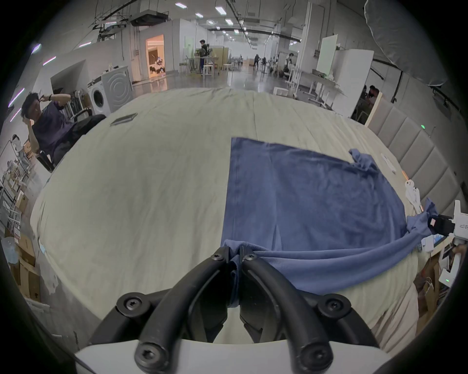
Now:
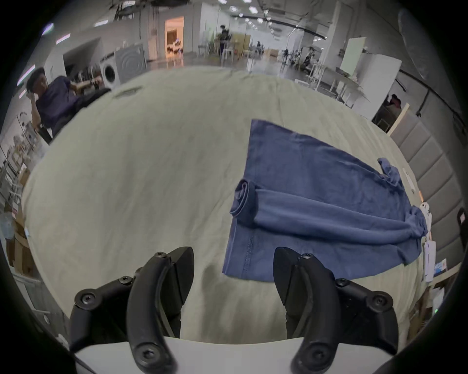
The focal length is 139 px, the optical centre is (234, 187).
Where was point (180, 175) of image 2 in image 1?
[184, 184]
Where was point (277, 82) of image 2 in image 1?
[254, 98]
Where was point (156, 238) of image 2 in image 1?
[173, 225]
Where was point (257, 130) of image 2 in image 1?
[235, 146]
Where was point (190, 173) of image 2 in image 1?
[191, 181]
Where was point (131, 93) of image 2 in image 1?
[128, 119]
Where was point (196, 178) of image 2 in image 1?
[196, 184]
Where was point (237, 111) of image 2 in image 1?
[220, 131]
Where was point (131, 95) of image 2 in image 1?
[128, 121]
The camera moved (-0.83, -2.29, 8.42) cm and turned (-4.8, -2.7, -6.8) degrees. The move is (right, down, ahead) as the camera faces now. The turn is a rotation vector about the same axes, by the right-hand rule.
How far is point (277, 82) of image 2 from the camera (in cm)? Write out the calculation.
Match in image 1: (254, 98)
Lens distortion: too large to triangulate
Depth by eye ≈ 53.2 cm
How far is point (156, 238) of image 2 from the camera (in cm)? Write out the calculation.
Match in image 1: (173, 225)
Lens distortion: too large to triangulate
Depth by eye ≈ 13.3 cm
